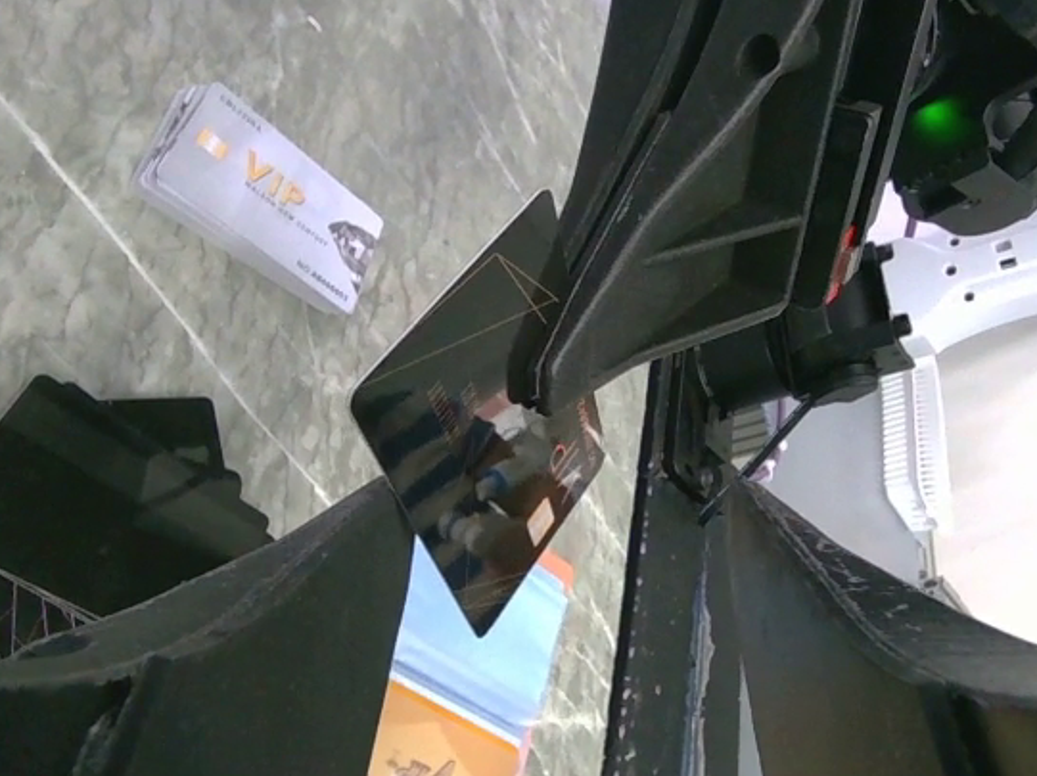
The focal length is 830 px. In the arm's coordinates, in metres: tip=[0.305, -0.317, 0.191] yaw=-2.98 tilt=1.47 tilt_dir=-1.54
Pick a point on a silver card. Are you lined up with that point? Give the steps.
Silver card: pixel (261, 200)
Spot straight below the gripper: (493, 516)
Gap right in the picture: about -0.002 m
Gap up in the picture: about 0.160 m
Picture right, in the arm's axes = (cos(yaw), sin(yaw)) = (cos(-2.98), sin(-2.98)) = (-0.987, -0.161)
Picture up, in the arm's axes = (-sin(yaw), cos(yaw)) = (0.161, -0.987)
Move = gap right * picture right + gap up * picture up = -0.002 * (-0.987, -0.161) + 0.160 * (0.161, -0.987) = (0.028, -0.158) m
Target = tip + move = (0.305, -0.317) + (0.028, -0.158) = (0.333, -0.475) m
Length of the move = sqrt(0.028^2 + (-0.158)^2) = 0.160 m
Lined up (within 0.02 m)? 0.160 >= 0.02, so no
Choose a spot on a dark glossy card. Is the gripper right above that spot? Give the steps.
Dark glossy card: pixel (482, 449)
Spot straight below the gripper: (493, 516)
Gap right in the picture: about -0.011 m
Gap up in the picture: about 0.008 m
Picture right, in the arm's axes = (cos(yaw), sin(yaw)) = (cos(-2.98), sin(-2.98)) = (-0.987, -0.161)
Picture up, in the arm's axes = (-sin(yaw), cos(yaw)) = (0.161, -0.987)
Move = gap right * picture right + gap up * picture up = -0.011 * (-0.987, -0.161) + 0.008 * (0.161, -0.987) = (0.012, -0.006) m
Target = tip + move = (0.305, -0.317) + (0.012, -0.006) = (0.317, -0.323) m
Length of the move = sqrt(0.012^2 + (-0.006)^2) = 0.013 m
Lined up (within 0.02 m)? 0.013 < 0.02, so yes
